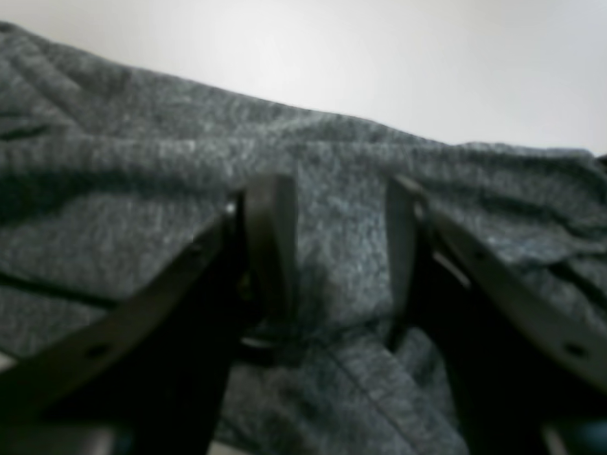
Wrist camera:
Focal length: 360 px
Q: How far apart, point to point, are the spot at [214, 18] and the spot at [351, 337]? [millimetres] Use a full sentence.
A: Between the spot at [214, 18] and the spot at [351, 337], the distance is 168 millimetres.
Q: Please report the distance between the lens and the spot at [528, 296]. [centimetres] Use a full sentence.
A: Looking through the camera, the spot at [528, 296] is about 6.1 centimetres away.
